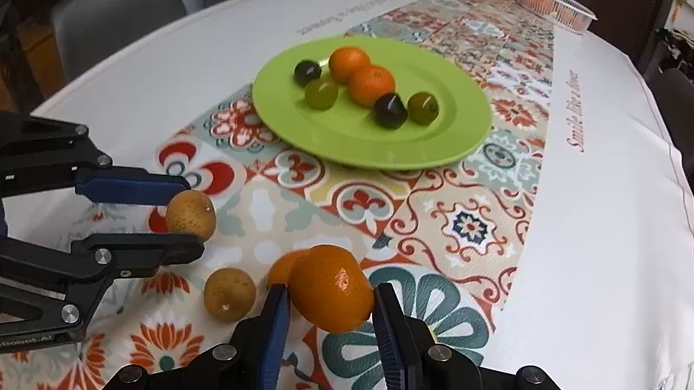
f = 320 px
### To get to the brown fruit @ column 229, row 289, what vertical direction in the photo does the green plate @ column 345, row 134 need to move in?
down

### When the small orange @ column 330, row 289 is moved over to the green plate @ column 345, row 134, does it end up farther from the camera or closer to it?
farther

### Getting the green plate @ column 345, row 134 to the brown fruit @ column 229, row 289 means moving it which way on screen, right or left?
left

